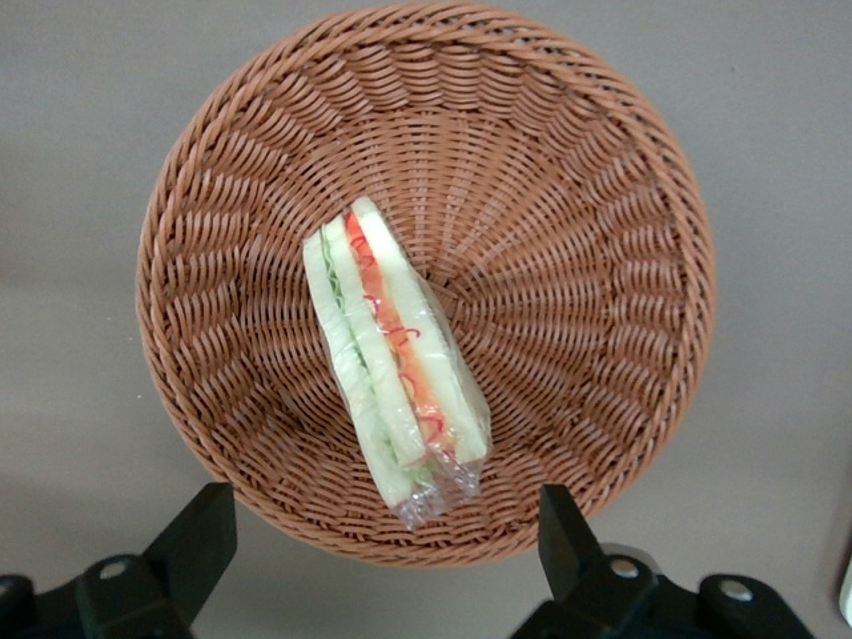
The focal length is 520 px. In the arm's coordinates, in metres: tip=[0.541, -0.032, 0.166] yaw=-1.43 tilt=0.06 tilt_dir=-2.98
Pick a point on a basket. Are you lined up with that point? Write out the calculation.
Basket: pixel (530, 183)
Where the gripper would land: (398, 435)
Offset right in the picture ≈ 0.071 m
Offset up in the picture ≈ 0.101 m
Picture right, in the arm's axes = (cos(yaw), sin(yaw)) = (cos(-1.43), sin(-1.43)) = (0.140, -0.990)
Picture up, in the arm's axes = (-sin(yaw), cos(yaw)) = (0.990, 0.140)
Move = offset right · picture right + offset up · picture up = 0.071 · (0.140, -0.990) + 0.101 · (0.990, 0.140) = (0.110, -0.056) m
Goal = tip + move = (0.541, -0.032) + (0.110, -0.056) = (0.651, -0.088) m
Distance to move = √(0.110² + (-0.056)²) = 0.123 m
Lined up (within 0.02 m)? 0.123 ≥ 0.02, so no
